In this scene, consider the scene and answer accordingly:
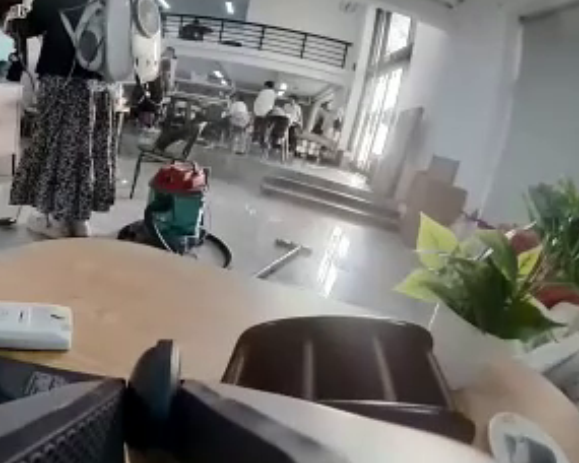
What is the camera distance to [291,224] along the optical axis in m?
2.759

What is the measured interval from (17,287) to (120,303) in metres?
0.134

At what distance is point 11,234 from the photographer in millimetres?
1043

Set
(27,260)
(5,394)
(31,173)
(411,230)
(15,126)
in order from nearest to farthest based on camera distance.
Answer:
(5,394)
(27,260)
(31,173)
(15,126)
(411,230)

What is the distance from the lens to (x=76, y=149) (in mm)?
1065

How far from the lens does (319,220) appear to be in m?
3.207

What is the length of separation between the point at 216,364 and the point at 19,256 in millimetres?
313

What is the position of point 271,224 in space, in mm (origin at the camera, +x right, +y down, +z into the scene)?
(-144, -57, 2575)

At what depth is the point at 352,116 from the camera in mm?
5151

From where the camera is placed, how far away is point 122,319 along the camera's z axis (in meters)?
0.303

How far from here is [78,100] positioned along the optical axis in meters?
1.009

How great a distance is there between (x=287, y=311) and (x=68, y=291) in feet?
1.004

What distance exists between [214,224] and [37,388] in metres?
1.991

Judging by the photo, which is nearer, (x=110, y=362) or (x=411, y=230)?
(x=110, y=362)

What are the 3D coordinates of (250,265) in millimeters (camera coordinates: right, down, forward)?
(-202, 183, 1699)

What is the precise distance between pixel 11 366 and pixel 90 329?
0.106m

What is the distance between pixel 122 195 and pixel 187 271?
1964mm

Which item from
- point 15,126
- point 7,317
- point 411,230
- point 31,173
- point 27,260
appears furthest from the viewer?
point 411,230

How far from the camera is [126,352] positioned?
0.864 feet

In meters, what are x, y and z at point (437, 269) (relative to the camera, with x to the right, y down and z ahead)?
(0.214, 0.052, 0.466)

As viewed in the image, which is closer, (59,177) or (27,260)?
(27,260)

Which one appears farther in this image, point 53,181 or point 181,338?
point 53,181

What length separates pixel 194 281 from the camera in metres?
0.442
